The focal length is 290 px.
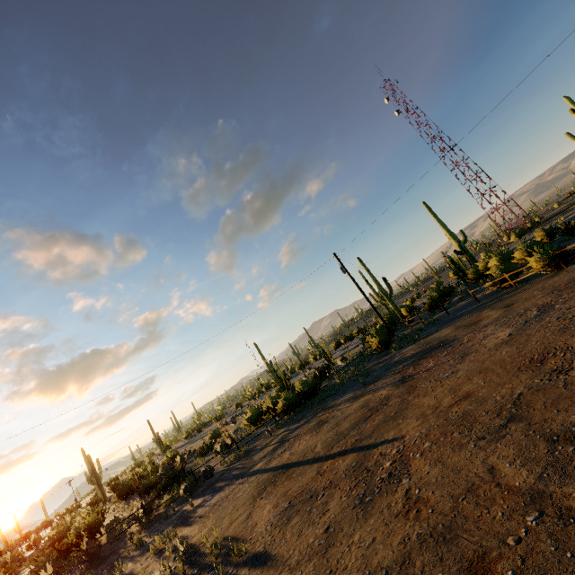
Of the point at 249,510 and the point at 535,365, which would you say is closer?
the point at 535,365

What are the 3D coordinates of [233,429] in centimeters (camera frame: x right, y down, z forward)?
(-629, 1637, 3325)

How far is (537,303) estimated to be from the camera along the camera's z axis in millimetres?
10555

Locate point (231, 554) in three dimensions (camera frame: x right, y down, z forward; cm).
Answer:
(-124, 588, 632)

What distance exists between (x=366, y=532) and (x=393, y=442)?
2636 millimetres

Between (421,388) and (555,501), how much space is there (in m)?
6.35

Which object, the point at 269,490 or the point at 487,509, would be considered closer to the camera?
the point at 487,509

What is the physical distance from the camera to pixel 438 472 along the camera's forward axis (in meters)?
4.95

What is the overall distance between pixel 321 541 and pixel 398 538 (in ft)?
5.66

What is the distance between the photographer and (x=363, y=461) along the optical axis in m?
7.10

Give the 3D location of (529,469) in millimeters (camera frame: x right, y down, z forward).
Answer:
(3229, 2426, 3834)

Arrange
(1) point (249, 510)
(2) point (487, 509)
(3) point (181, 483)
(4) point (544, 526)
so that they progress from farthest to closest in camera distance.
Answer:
1. (3) point (181, 483)
2. (1) point (249, 510)
3. (2) point (487, 509)
4. (4) point (544, 526)

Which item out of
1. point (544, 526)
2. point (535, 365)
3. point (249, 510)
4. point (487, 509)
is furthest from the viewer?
point (249, 510)

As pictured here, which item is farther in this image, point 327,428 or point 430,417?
point 327,428

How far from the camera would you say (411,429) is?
277 inches

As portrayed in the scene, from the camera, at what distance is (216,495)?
39.7 feet

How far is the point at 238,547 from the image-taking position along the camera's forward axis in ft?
22.4

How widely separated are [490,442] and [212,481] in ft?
47.9

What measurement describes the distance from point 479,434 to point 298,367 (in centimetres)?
7146

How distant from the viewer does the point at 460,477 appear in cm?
452

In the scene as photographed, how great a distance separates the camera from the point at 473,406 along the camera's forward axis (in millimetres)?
6238

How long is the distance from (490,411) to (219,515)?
358 inches

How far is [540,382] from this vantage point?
5.57 metres
